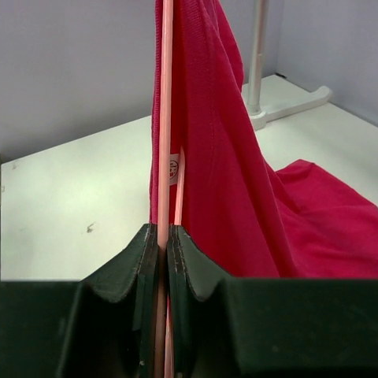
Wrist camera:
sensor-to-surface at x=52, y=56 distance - 59 centimetres
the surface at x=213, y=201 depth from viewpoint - 19 centimetres
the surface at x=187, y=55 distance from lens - 16 centimetres
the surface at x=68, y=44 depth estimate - 59 centimetres
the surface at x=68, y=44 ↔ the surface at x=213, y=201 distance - 56 centimetres
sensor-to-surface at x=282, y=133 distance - 63 centimetres
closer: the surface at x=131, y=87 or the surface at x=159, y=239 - the surface at x=159, y=239
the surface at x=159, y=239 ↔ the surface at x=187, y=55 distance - 10 centimetres
